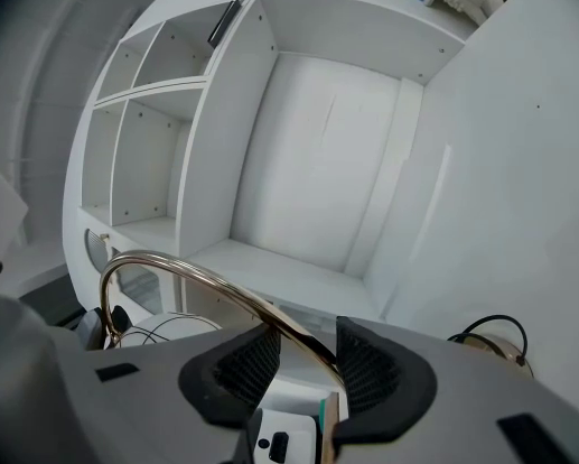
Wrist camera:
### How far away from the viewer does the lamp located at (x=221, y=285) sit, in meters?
approx. 0.100 m

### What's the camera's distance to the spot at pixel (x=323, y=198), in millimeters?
approx. 522 mm

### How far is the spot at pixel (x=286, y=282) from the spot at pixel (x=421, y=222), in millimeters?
approx. 340 mm

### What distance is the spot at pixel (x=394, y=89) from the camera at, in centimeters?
approx. 39.9 cm

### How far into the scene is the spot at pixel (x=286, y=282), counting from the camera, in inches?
approx. 16.0 in

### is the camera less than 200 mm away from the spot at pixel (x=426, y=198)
no

